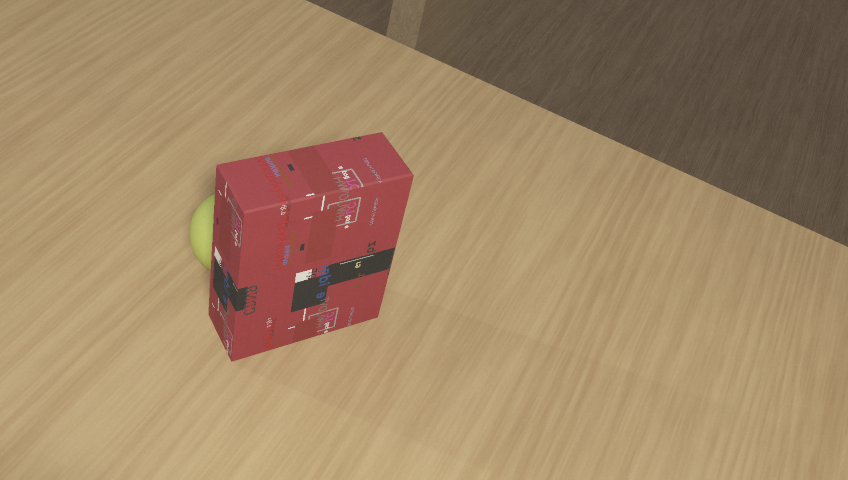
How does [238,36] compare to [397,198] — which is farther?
[238,36]

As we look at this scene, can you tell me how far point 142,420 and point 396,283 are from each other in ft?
0.45

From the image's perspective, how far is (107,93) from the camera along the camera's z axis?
50.3 cm

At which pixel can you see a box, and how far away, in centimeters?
[304,241], 36.2 centimeters

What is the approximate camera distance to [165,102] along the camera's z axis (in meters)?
0.51

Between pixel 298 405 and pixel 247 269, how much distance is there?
6.7cm

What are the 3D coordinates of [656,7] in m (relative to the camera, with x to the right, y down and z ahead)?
(0.660, -0.660, 2.634)

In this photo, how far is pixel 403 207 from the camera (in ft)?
1.24

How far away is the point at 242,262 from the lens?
1.157ft

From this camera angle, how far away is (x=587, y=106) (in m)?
2.22

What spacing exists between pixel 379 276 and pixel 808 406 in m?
0.22

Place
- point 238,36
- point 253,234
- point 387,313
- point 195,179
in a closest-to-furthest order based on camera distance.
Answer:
point 253,234 → point 387,313 → point 195,179 → point 238,36

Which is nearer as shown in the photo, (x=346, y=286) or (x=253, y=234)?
(x=253, y=234)

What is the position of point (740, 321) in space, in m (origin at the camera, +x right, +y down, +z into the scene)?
(0.162, 0.042, 0.476)

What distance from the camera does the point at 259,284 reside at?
1.205 feet

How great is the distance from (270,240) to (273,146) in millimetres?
157

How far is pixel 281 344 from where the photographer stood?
1.329 feet

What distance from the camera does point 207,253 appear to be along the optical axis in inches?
15.97
